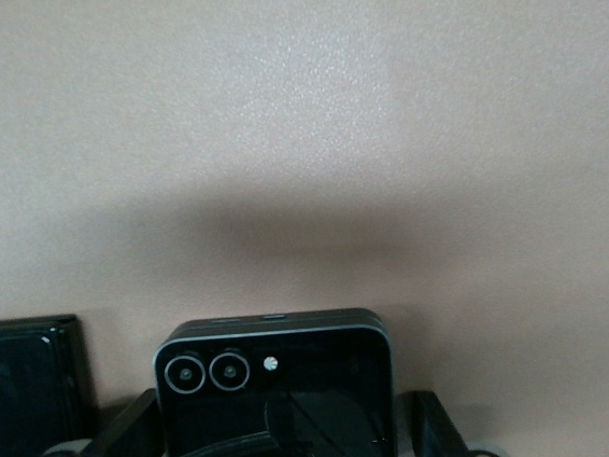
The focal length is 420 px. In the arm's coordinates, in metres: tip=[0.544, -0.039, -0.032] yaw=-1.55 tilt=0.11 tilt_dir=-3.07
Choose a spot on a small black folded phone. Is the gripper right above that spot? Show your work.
Small black folded phone: at (277, 403)
Where the gripper would land: (289, 397)
Offset right in the picture ≈ -0.001 m
Offset up in the picture ≈ 0.022 m
Picture right, in the arm's axes = (cos(yaw), sin(yaw)) = (cos(-1.55), sin(-1.55)) = (0.021, -1.000)
Picture up, in the arm's axes = (-sin(yaw), cos(yaw)) = (1.000, 0.021)
Move = offset right × picture right + offset up × picture up = -0.001 × (0.021, -1.000) + 0.022 × (1.000, 0.021) = (0.022, 0.001) m
Target = tip + move = (0.544, -0.039) + (0.022, 0.001) = (0.566, -0.038) m
Distance to move = √(0.022² + 0.001²) = 0.022 m
Lined up (within 0.02 m)? 0.022 ≥ 0.02, so no
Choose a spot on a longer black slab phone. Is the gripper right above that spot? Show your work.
Longer black slab phone: at (22, 391)
Where the gripper would land: (289, 397)
Offset right in the picture ≈ -0.079 m
Offset up in the picture ≈ 0.024 m
Picture right, in the arm's axes = (cos(yaw), sin(yaw)) = (cos(-1.55), sin(-1.55)) = (0.021, -1.000)
Picture up, in the arm's axes = (-sin(yaw), cos(yaw)) = (1.000, 0.021)
Move = offset right × picture right + offset up × picture up = -0.079 × (0.021, -1.000) + 0.024 × (1.000, 0.021) = (0.022, 0.080) m
Target = tip + move = (0.544, -0.039) + (0.022, 0.080) = (0.566, 0.041) m
Distance to move = √(0.022² + 0.080²) = 0.083 m
Lined up (within 0.02 m)? 0.083 ≥ 0.02, so no
